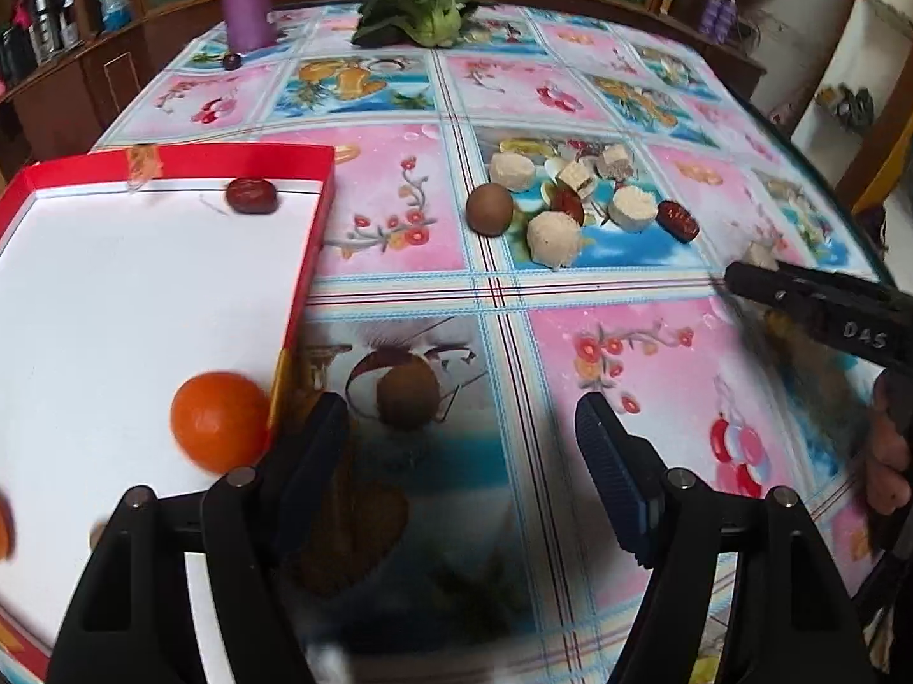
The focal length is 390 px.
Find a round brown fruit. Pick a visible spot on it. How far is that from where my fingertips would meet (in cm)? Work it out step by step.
Where the fingertips would meet: pixel (458, 401), depth ≈ 13.1 cm
Round brown fruit: pixel (490, 202), depth ≈ 17.6 cm
Forward = object depth - fingertip depth = 17.6 - 13.1 = 4.5 cm
Right of the fingertips ≈ 1.4 cm
Down from the fingertips ≈ -7.9 cm
Total distance = sqrt(forward^2 + right^2 + down^2) = sqrt(4.5^2 + 1.4^2 + (-7.9)^2) = 9.2 cm
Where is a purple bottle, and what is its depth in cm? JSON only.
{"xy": [242, 7], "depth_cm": 28.4}
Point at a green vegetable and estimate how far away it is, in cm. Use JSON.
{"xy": [423, 7], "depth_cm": 29.5}
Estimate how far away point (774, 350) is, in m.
0.169
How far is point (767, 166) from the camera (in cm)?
31.6
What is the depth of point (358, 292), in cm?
16.0
